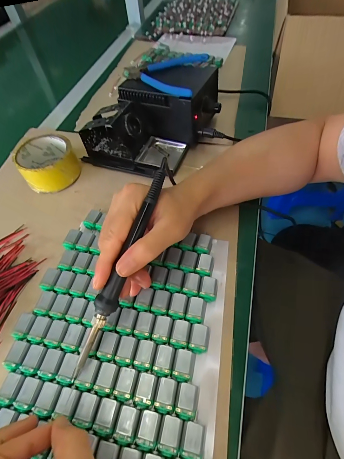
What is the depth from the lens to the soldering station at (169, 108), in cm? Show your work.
Edges: (118, 99), (217, 99)
True size parallel to the image plane ~ 16.9 cm
Size in the image = 217 - 118 = 99 px
Focal length ~ 240 px
Depth = focal length * true size / size in the image = 240 * 16.9 / 99 = 41.0 cm
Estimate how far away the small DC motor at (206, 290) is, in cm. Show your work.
Edges: (208, 276), (208, 302)
True size parallel to the image plane ~ 3.0 cm
Size in the image = 302 - 276 = 26 px
Depth = focal length * true size / size in the image = 240 * 3.0 / 26 = 27.7 cm
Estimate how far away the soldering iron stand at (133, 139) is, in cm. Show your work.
Edges: (80, 129), (187, 151)
True size parallel to the image plane ~ 17.4 cm
Size in the image = sqrt((187 - 80)**2 + (151 - 129)**2) = 109 px
Depth = focal length * true size / size in the image = 240 * 17.4 / 109 = 38.3 cm
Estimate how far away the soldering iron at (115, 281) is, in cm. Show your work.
Edges: (170, 170), (75, 367)
True size parallel to the image plane ~ 20.3 cm
Size in the image = sqrt((170 - 75)**2 + (367 - 170)**2) = 219 px
Depth = focal length * true size / size in the image = 240 * 20.3 / 219 = 22.2 cm
